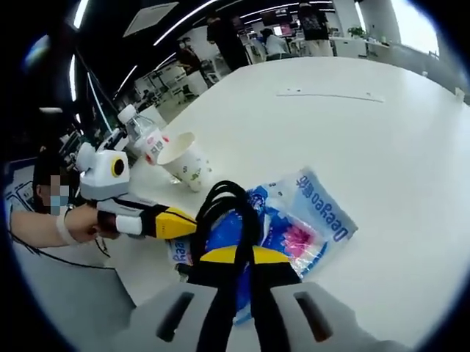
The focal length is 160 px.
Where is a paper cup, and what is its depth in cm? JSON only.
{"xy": [181, 158], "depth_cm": 19.5}
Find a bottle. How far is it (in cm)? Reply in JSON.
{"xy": [145, 137], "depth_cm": 21.5}
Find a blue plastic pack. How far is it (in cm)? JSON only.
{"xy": [305, 224], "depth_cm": 14.6}
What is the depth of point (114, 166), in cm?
15.2
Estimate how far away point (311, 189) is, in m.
0.162
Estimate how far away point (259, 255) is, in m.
0.089
